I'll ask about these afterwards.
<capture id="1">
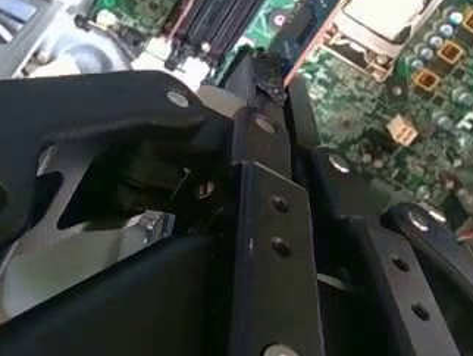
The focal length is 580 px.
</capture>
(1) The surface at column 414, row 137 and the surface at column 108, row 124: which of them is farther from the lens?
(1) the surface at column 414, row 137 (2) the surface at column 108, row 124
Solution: 1
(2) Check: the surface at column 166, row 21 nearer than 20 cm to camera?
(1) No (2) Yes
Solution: 1
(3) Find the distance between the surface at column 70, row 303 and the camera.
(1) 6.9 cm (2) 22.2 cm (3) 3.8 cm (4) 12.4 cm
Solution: 1
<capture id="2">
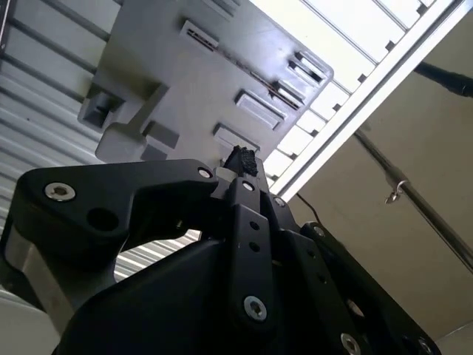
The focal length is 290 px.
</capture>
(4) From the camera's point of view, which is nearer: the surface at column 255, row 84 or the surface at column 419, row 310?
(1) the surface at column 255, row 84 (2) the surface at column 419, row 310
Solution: 1
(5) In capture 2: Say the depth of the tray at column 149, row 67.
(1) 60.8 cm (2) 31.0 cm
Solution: 2
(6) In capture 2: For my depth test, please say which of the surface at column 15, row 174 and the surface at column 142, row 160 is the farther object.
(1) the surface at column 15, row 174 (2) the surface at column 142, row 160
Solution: 1
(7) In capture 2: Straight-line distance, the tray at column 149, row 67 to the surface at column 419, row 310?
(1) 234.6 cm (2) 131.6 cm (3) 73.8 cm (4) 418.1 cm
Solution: 1
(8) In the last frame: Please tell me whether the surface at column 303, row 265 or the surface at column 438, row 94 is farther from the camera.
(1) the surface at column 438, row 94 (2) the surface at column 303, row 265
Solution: 1
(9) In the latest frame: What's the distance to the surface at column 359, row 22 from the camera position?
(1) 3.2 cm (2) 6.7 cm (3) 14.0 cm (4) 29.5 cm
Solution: 4
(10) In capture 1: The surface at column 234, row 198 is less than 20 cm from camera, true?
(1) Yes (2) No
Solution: 1
